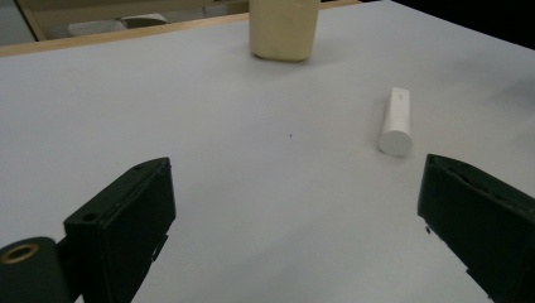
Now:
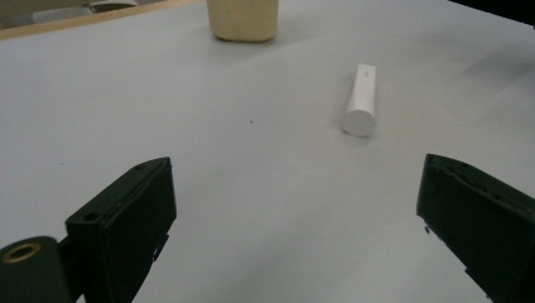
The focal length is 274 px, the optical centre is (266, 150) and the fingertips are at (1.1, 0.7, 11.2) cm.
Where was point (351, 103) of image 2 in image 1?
[388, 123]
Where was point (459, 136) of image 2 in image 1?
[491, 161]
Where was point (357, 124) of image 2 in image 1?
[394, 144]
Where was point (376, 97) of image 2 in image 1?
[411, 119]
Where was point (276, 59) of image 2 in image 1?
[312, 79]
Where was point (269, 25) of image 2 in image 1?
[305, 46]
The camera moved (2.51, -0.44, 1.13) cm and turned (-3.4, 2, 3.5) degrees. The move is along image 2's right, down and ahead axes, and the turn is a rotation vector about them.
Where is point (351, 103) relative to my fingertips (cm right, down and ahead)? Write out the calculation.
In image 1: (388, 123)
Lens distortion: small
Corrected for the turn = (388, 123) rotated by (3.4, -2, -3.5) degrees = (375, 100)
Disparity in x = 375 - 351 = 24 px
Pixels from centre = 375 - 266 = 109 px
Depth = (focal length · move right - pixels from centre · move ahead) / disparity = (274 · 2.51 - 109 · 1.13) / 24 = (687.74 - 123.17) / 24 = 564.57 / 24 = 23.5 cm
Right of the camera = (x - centre x) · depth / focal length = (351 - 266) · 23.5 / 274 = 7.3 cm
Down from the camera = (y - centre y) · depth / focal length = (103 - 150) · 23.5 / 274 = -4.0 cm
From the fingertips = (right, down, depth) - fingertips = (7.3, -4.0, 23.5) - (1.1, 0.7, 11.2) = (6.2, -4.7, 12.3) cm
Is that point where the fingertips would close? no
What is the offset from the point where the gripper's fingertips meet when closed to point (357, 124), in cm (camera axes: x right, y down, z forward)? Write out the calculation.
In image 1: (394, 144)
Lens distortion: small
Corrected for the turn = (394, 144) rotated by (3.4, -2, -3.5) degrees = (382, 120)
Disparity in x = 382 - 357 = 25 px
Pixels from centre = 382 - 266 = 116 px
Depth = (focal length · move right - pixels from centre · move ahead) / disparity = (274 · 2.51 - 116 · 1.13) / 25 = (687.74 - 131.08) / 25 = 556.66 / 25 = 22.3 cm
Right of the camera = (x - centre x) · depth / focal length = (357 - 266) · 22.3 / 274 = 7.4 cm
Down from the camera = (y - centre y) · depth / focal length = (124 - 150) · 22.3 / 274 = -2.1 cm
From the fingertips = (right, down, depth) - fingertips = (7.4, -2.1, 22.3) - (1.1, 0.7, 11.2) = (6.3, -2.8, 11.1) cm
Is that point where the fingertips would close? no
